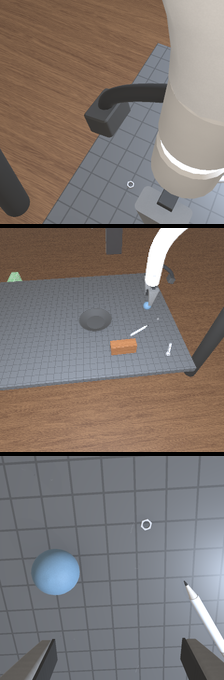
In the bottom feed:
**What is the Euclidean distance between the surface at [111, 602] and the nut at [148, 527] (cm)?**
9.0 centimeters.

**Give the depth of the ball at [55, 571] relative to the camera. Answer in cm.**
16.7 centimeters.

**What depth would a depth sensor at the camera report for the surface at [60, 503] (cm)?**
19.1 centimeters.

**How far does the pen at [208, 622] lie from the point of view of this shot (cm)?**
21.4 centimeters.

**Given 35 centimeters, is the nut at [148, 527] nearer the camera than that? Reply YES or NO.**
YES.

